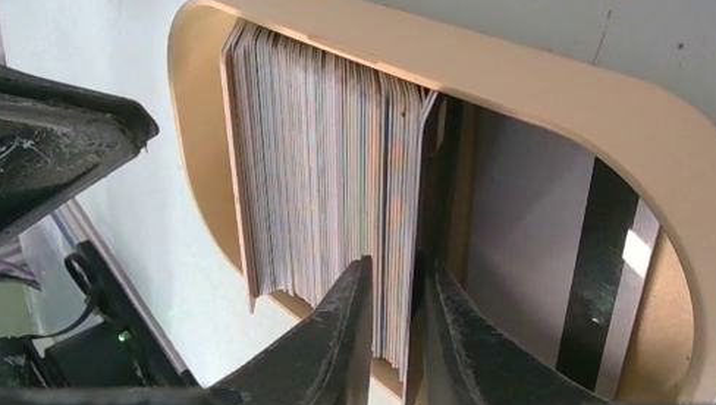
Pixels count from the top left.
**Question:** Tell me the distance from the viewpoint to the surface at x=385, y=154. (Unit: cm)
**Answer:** 15.5 centimetres

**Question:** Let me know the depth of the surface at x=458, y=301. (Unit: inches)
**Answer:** 4.4 inches

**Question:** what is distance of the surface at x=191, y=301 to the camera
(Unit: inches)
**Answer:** 16.8 inches

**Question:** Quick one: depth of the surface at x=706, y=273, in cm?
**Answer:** 10.3 centimetres

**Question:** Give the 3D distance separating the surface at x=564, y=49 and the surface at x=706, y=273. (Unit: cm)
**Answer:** 7.1 centimetres

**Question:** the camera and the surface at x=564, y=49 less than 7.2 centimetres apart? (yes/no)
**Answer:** no

